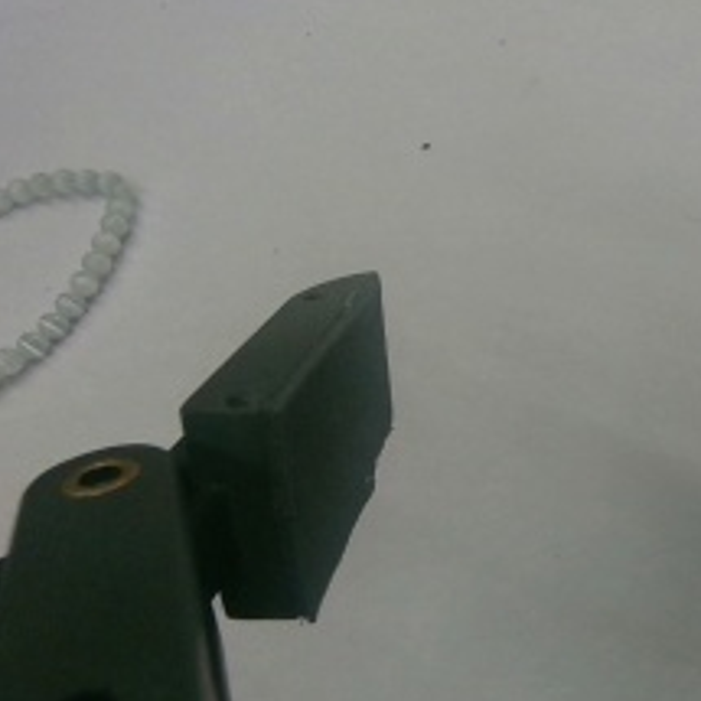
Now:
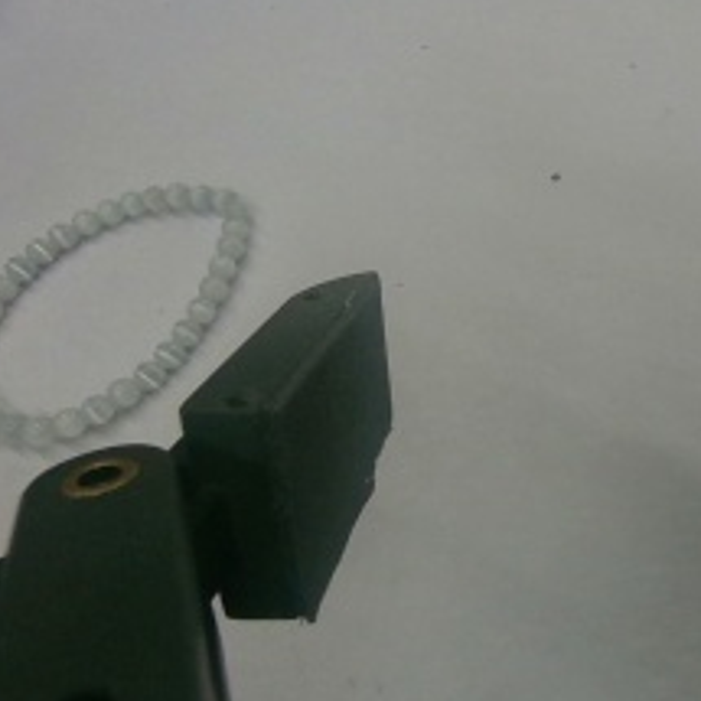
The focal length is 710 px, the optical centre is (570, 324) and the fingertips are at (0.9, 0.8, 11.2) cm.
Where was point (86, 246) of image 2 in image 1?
out of view
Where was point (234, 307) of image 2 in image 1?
[119, 280]
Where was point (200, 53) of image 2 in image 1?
[90, 50]
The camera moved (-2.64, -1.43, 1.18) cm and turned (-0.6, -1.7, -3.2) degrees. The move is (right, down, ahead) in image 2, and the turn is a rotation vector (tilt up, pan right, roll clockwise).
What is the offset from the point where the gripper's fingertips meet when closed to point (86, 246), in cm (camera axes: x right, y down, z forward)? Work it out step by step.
In image 1: out of view, so can't triangulate
Estimated depth ≈ 16.8 cm
Right of the camera ≈ -11.6 cm
Down from the camera ≈ -1.9 cm
Offset = (right, down, depth) − fingertips = (-11.6, -1.9, 16.8) − (0.9, 0.8, 11.2) = (-12.5, -2.7, 5.6) cm
Between the fingers? no
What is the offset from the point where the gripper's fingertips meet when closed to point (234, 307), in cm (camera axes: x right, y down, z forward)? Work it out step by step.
In image 1: (119, 280)
Lens distortion: small
With the camera's turn undone = (119, 280) rotated by (0.6, 1.7, 3.2) degrees = (151, 249)
Disparity in x = 151 − 234 = -83 px
Pixels from centre = 151 − 570 = -419 px
Depth = (focal length × move right − pixels from centre × move ahead) ÷ disparity = (710 × (-2.64) − (-419) × 1.18) ÷ (-83) = (-1874.4 − (-494.42)) ÷ (-83) = -1379.98 ÷ (-83) = 16.6 cm
Right of the camera = (x − centre x) × depth ÷ focal length = (234 − 570) × 16.6 ÷ 710 = -7.9 cm
Down from the camera = (y − centre y) × depth ÷ focal length = (307 − 324) × 16.6 ÷ 710 = -0.4 cm
Offset = (right, down, depth) − fingertips = (-7.9, -0.4, 16.6) − (0.9, 0.8, 11.2) = (-8.8, -1.2, 5.4) cm
Between the fingers? no
